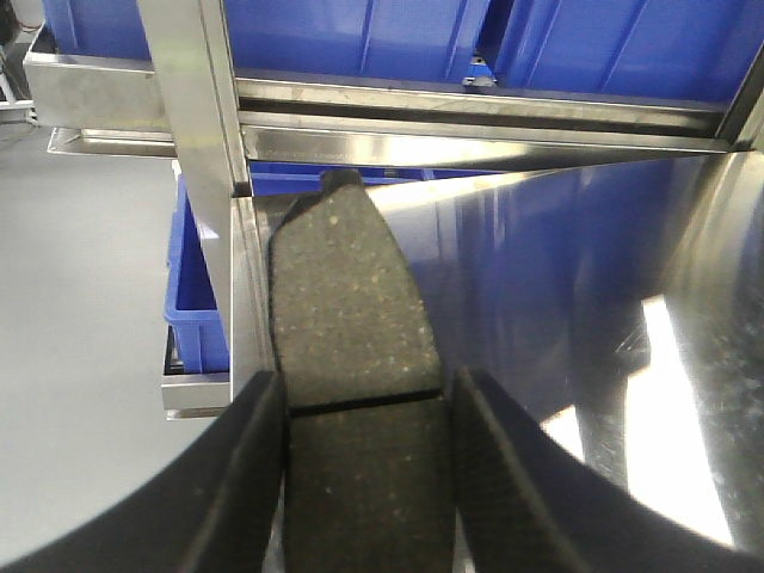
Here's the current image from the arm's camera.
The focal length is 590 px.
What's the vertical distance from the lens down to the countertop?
370 mm

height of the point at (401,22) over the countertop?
130 mm

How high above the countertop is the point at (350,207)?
290 mm

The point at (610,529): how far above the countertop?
306 mm

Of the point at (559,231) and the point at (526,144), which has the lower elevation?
the point at (559,231)

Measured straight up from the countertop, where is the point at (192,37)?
165 mm

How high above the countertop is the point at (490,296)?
0 mm

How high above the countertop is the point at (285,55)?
99 mm

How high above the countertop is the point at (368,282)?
285 mm

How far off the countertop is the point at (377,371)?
280 mm

